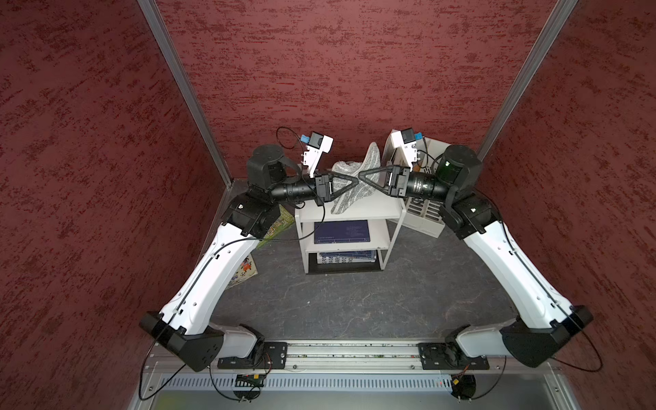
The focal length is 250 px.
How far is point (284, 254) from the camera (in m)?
0.976
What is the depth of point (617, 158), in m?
0.597
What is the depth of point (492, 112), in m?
0.986
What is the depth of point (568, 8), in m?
0.711
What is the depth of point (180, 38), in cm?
79.1
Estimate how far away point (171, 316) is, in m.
0.388
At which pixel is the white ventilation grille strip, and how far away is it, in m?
(276, 382), 0.715 m
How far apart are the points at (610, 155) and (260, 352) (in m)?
1.032
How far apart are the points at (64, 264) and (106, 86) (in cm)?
42.2
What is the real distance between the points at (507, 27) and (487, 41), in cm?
5.9
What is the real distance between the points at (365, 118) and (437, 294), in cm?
72.5
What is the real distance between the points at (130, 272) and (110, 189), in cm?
23.1
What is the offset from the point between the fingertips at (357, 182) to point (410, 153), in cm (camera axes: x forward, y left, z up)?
-2.0, -11.4, 6.1
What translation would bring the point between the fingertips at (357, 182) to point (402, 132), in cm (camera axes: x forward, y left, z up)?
-3.3, -9.3, 10.1
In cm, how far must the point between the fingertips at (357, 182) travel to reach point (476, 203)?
24.0
